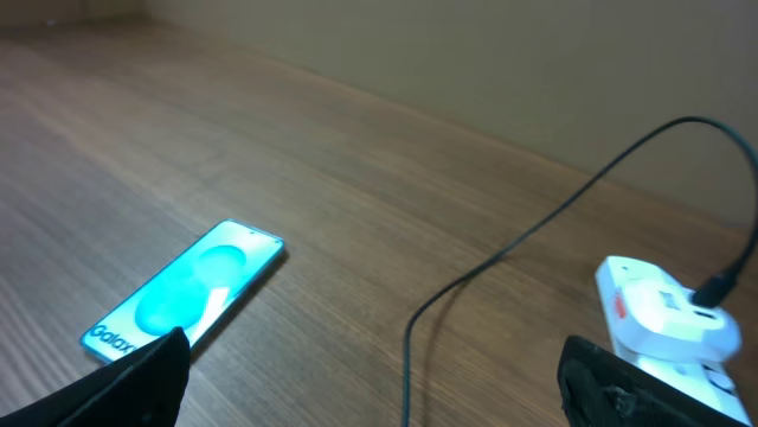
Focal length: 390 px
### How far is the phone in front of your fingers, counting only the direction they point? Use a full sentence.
The forward distance from the fingertips along the gripper's pointing direction to the phone is 0.157 metres.

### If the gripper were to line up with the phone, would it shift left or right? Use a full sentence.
In the photo, the phone is found to the left of the gripper.

